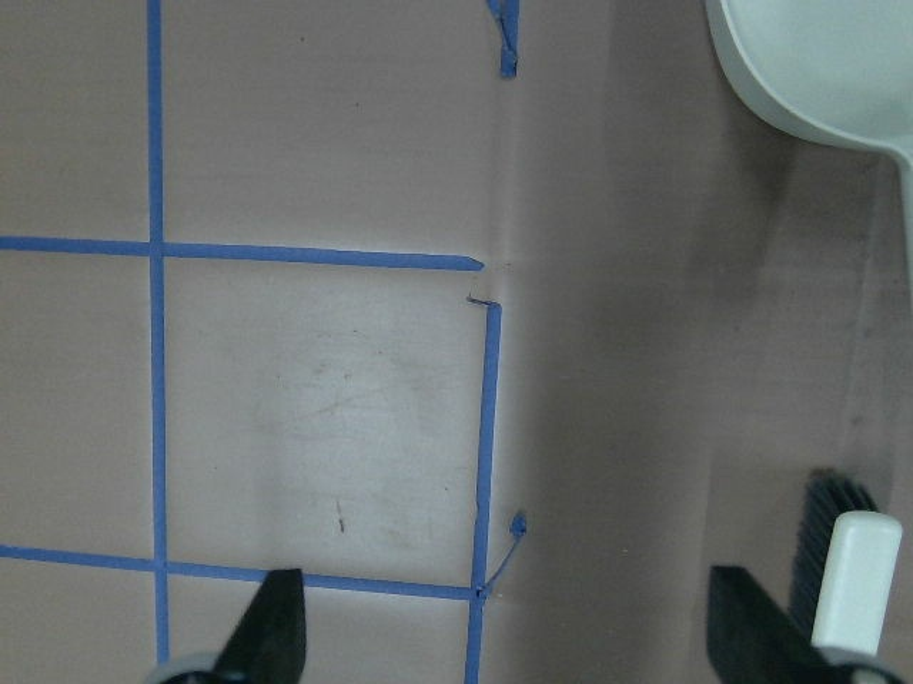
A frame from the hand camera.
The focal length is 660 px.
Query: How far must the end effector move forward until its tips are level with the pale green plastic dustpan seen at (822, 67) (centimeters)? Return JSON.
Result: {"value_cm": 27.8}
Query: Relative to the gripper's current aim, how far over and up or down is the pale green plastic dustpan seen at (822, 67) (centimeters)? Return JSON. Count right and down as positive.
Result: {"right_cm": 21.2, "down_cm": -20.1}
